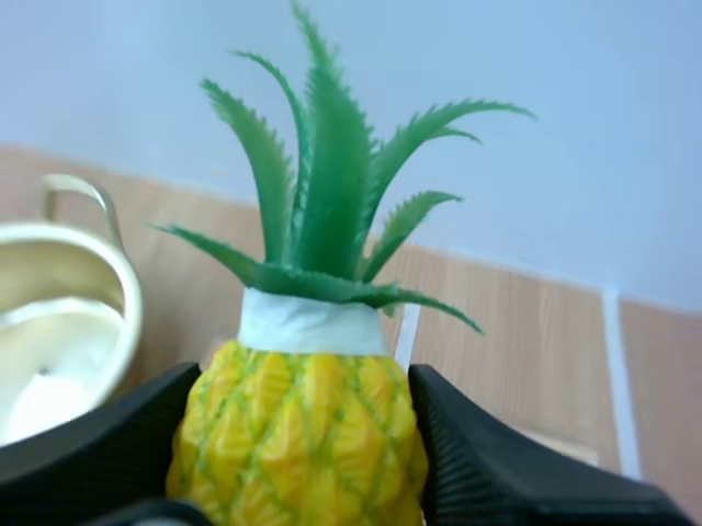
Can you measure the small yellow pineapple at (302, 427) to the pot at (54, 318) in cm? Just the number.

31.9

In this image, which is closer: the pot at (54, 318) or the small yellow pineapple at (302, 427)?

small yellow pineapple

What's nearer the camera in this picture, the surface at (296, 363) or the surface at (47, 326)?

surface at (296, 363)

